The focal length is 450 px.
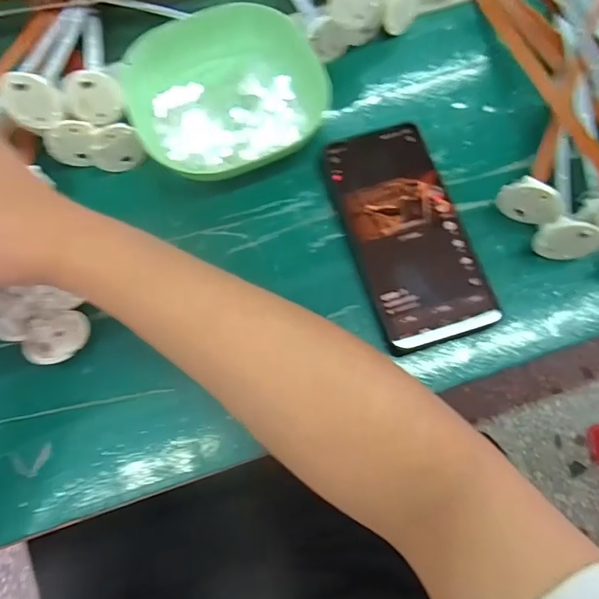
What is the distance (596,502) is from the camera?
3.059 ft

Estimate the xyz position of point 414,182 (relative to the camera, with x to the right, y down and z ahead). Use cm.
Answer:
(8.3, -8.4, 32.4)

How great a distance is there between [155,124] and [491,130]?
0.857ft

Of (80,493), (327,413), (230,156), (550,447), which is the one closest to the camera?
(327,413)

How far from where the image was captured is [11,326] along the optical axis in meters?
0.295

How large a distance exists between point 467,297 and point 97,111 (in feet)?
0.957

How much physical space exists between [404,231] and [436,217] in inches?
0.99

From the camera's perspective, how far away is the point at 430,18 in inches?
15.92

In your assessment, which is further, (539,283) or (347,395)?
(539,283)

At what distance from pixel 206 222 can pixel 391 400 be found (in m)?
0.191

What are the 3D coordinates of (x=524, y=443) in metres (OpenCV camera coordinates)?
(0.488, 0.313, 0.980)

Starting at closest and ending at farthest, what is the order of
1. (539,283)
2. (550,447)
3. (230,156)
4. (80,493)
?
(80,493), (539,283), (230,156), (550,447)

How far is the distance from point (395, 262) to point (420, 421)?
4.90 inches

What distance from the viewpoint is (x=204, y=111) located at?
359 mm

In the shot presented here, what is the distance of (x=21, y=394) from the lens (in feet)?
0.979

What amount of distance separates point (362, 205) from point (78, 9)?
303 millimetres

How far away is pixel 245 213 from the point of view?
334mm

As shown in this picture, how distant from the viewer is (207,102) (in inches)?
14.22

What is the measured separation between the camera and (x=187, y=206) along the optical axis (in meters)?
0.336

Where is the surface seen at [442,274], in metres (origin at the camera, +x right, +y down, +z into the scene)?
(0.096, -0.016, 0.303)

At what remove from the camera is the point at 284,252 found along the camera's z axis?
1.044 ft

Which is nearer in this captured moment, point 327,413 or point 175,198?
point 327,413

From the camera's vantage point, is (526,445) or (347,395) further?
(526,445)
